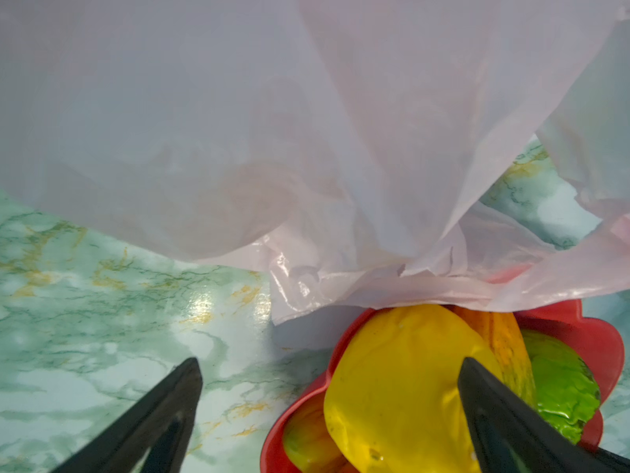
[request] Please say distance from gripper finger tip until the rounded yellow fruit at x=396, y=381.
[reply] 3.6 cm
